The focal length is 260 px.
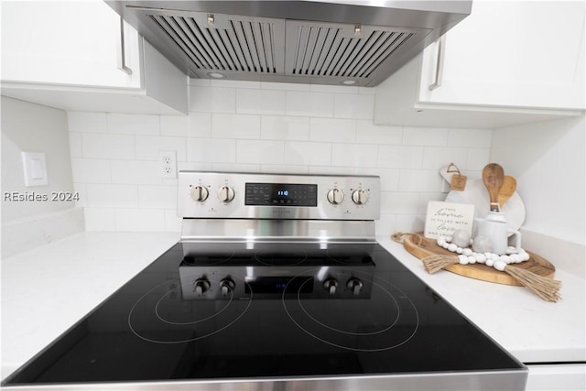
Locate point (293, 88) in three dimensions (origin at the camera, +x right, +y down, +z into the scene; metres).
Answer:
(0.00, -0.43, 1.05)

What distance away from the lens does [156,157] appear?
1.05 meters

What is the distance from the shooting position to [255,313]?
0.54m

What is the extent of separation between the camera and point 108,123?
101 centimetres

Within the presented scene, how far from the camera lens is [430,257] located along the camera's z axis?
776 millimetres

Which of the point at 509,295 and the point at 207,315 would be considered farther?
the point at 509,295

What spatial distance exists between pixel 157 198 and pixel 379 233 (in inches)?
37.2

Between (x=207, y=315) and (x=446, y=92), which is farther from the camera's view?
(x=446, y=92)

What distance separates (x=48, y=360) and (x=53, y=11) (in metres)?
0.78

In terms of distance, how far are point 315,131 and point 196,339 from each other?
0.85 m

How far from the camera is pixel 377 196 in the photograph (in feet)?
3.38

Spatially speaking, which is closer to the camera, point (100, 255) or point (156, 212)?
point (100, 255)

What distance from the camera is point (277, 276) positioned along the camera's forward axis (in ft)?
2.35

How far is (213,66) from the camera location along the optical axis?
0.87m

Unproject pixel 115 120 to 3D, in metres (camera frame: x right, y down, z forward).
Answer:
(-0.68, -0.29, 1.01)

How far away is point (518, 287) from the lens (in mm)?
696

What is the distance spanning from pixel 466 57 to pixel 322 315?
78cm

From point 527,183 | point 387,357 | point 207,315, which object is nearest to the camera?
point 387,357

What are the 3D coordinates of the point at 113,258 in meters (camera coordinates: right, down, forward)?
(-0.55, 0.19, 0.80)

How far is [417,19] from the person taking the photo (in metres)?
0.56

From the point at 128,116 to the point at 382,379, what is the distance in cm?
115

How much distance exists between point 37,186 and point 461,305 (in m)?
1.31

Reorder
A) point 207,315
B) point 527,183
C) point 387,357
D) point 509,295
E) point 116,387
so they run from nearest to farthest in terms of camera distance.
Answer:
point 116,387, point 387,357, point 207,315, point 509,295, point 527,183
